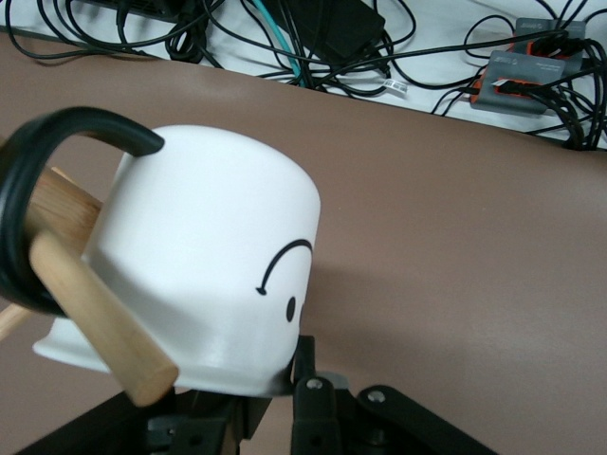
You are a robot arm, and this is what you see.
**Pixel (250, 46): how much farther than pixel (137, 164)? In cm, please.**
36.4 cm.

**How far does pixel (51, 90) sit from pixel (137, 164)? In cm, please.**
43.7 cm.

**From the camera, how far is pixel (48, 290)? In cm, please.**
9.7 cm.

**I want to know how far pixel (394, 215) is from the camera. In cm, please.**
43.9 cm.

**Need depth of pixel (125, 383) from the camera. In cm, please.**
8.1 cm.

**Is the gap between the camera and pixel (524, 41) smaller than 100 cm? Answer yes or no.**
Yes.

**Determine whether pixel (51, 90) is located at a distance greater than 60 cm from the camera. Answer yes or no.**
No.

